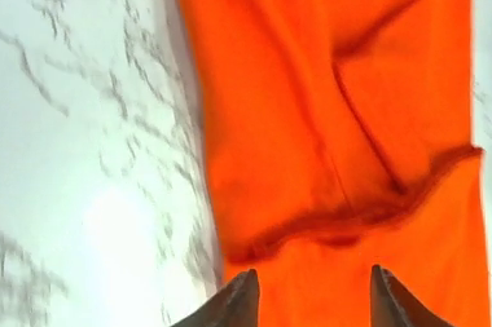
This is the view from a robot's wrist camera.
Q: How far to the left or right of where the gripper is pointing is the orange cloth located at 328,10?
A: 8 millimetres to the right.
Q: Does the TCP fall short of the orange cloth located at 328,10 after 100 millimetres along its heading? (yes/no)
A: Yes.
